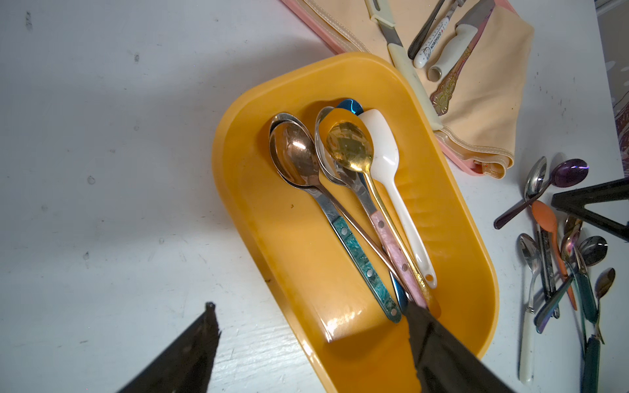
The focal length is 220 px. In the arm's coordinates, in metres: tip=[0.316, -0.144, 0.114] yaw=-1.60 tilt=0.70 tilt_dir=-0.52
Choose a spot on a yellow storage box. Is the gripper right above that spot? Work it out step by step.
Yellow storage box: at (279, 237)
Spot straight below the gripper: (269, 270)
Gap right in the picture: about 0.008 m
Gap up in the picture: about 0.025 m
Picture right, in the arm's axes = (cos(yaw), sin(yaw)) = (cos(-1.60), sin(-1.60)) = (-0.029, -1.000)
Picture up, in the arm's axes = (-sin(yaw), cos(yaw)) = (1.000, -0.029)
Move = gap right * picture right + gap up * picture up = 0.008 * (-0.029, -1.000) + 0.025 * (1.000, -0.029) = (0.025, -0.009) m
Target = tip + move = (0.316, -0.144) + (0.025, -0.009) = (0.341, -0.153) m
Length of the move = sqrt(0.025^2 + (-0.009)^2) = 0.027 m
Lined up (within 0.02 m)? 0.027 >= 0.02, so no
